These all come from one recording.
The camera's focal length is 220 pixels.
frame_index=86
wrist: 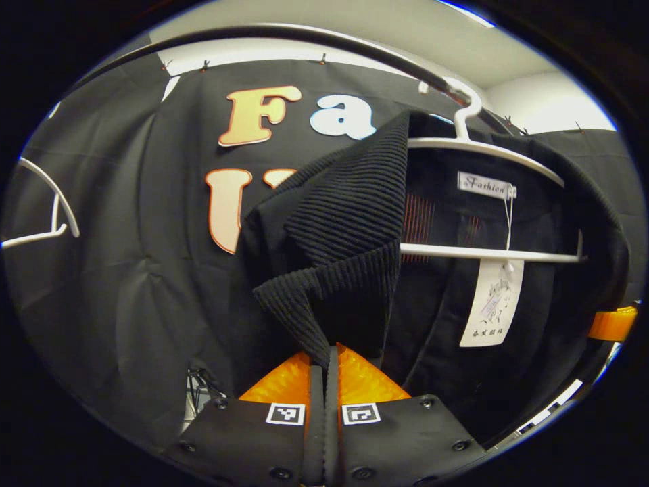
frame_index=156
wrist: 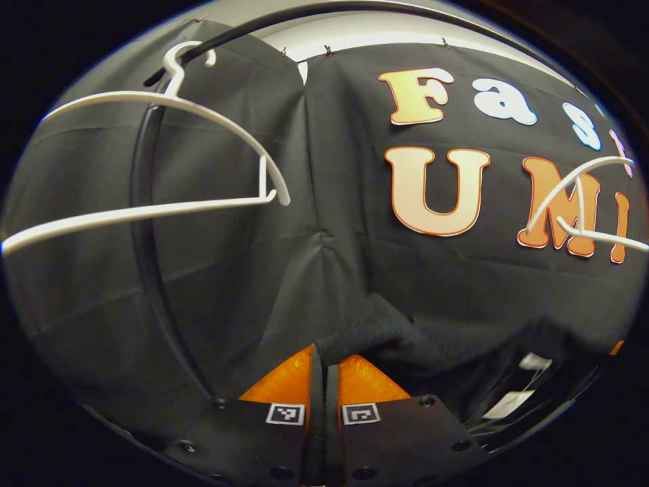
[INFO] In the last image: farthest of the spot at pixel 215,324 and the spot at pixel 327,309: the spot at pixel 327,309
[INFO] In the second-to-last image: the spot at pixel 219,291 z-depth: 70cm
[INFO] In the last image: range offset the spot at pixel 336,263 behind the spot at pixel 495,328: 33cm
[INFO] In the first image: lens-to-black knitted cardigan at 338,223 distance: 12cm
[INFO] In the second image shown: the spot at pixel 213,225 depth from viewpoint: 50cm
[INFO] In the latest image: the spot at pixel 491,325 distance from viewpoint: 52cm
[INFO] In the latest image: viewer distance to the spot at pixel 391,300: 78cm
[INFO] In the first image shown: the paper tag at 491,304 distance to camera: 14cm
